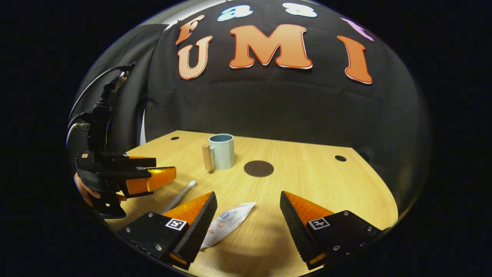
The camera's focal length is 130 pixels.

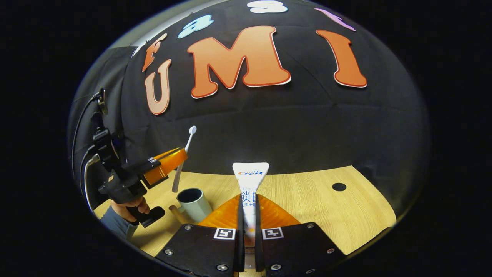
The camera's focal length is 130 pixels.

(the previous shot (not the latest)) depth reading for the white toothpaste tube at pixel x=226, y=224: 6.7 inches
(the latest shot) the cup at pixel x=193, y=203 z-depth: 9.2 inches
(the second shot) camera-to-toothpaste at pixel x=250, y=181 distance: 5.9 inches
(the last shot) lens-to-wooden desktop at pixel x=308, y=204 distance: 11.1 inches
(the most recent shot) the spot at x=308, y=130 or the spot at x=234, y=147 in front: the spot at x=308, y=130
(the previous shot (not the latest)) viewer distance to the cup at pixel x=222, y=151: 13.4 inches
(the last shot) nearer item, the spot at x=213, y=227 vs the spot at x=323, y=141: the spot at x=213, y=227
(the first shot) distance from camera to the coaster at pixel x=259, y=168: 14.4 inches
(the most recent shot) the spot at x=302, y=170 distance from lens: 17.6 inches
